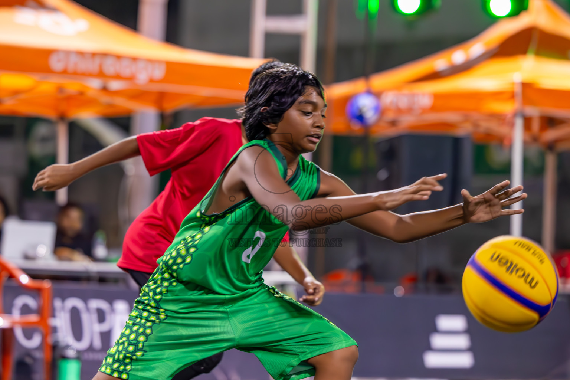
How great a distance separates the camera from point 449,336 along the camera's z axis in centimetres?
1147

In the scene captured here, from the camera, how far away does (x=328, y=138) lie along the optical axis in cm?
1520

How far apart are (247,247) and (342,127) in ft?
41.6

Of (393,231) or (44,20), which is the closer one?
(393,231)

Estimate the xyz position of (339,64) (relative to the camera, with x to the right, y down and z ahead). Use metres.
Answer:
(0.98, -2.25, 23.28)

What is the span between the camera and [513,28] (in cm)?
1455

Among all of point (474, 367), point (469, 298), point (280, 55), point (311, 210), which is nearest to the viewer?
point (311, 210)

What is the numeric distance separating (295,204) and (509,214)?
2.78ft

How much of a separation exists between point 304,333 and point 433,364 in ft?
21.1

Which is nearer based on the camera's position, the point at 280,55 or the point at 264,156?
the point at 264,156

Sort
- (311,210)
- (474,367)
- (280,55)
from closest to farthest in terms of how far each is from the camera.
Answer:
(311,210)
(474,367)
(280,55)

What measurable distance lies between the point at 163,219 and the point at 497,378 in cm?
602

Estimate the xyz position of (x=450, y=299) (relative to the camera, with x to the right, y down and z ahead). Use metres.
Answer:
(1.47, 0.98, 11.59)

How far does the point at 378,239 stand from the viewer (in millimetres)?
22125

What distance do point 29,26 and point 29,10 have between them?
639mm

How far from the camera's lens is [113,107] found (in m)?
17.1

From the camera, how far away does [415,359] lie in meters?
11.4

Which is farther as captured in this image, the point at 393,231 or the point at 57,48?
the point at 57,48

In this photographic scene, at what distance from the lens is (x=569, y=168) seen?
71.5 ft

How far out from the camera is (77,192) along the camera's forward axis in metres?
21.7

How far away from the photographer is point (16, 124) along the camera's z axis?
69.2ft

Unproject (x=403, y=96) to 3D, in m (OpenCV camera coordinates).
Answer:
(1.33, -1.04, 14.55)

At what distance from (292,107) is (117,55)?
723cm
